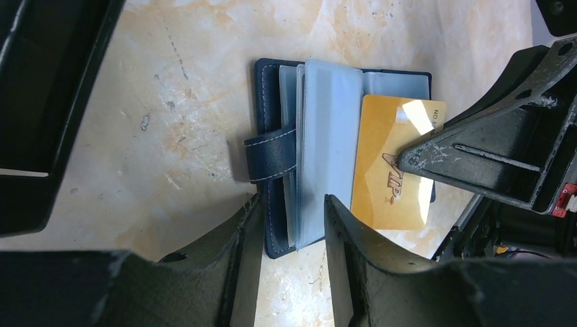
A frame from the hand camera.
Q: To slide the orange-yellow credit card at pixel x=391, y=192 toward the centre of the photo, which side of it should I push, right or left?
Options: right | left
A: right
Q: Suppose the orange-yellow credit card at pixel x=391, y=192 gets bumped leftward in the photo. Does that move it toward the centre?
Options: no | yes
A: yes
